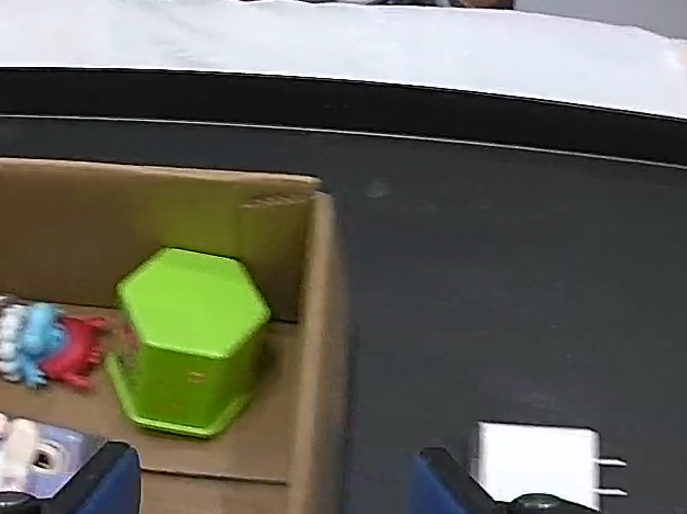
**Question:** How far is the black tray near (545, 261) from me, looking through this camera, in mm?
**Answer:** 364 millimeters.

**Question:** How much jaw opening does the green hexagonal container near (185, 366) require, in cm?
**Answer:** 5.0 centimeters.

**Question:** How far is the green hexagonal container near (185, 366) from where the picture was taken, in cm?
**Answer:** 28.2 centimeters.

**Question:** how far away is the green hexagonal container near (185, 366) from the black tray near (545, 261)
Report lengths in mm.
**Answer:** 180 millimeters.

